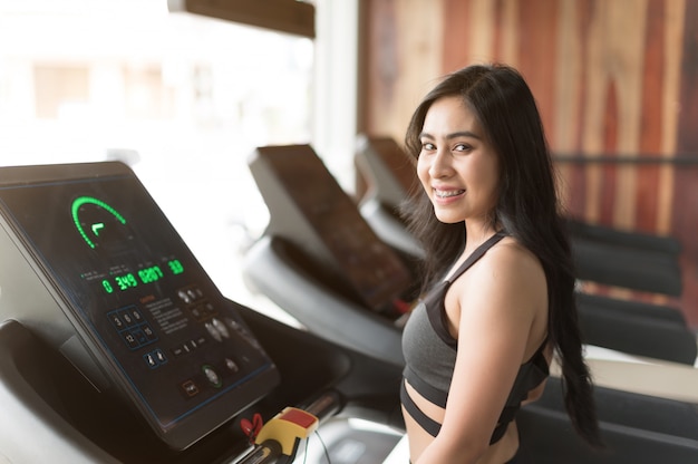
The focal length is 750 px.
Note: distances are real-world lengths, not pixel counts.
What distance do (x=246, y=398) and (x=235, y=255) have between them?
2700 mm

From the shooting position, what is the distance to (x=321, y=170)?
2.75m

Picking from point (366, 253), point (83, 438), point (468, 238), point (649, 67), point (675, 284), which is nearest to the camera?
point (83, 438)

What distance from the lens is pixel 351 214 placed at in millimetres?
2766

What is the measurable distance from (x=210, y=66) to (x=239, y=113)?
16.1 inches

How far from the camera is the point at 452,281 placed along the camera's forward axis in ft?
4.34

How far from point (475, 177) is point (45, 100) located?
168cm

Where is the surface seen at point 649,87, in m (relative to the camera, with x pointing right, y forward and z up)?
(1.76, 4.38, 0.85)

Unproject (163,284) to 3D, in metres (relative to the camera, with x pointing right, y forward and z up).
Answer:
(-0.37, 1.48, -0.11)

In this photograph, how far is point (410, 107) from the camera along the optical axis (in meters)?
4.79

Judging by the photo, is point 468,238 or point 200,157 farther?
point 200,157

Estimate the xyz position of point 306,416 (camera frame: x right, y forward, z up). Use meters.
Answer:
(-0.08, 1.43, -0.35)

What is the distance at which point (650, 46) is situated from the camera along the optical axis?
434 centimetres

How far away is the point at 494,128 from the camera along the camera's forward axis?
1.28 m

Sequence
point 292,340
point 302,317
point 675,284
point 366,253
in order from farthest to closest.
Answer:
point 675,284 > point 366,253 > point 302,317 > point 292,340

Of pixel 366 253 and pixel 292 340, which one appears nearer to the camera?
pixel 292 340

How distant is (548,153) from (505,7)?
3.52 metres

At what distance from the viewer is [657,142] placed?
4.40 m

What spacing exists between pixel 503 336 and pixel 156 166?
222 centimetres

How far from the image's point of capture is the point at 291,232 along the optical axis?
8.07 ft

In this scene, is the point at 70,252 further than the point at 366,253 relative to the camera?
No

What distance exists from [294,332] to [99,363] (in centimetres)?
65

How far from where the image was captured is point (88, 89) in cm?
264
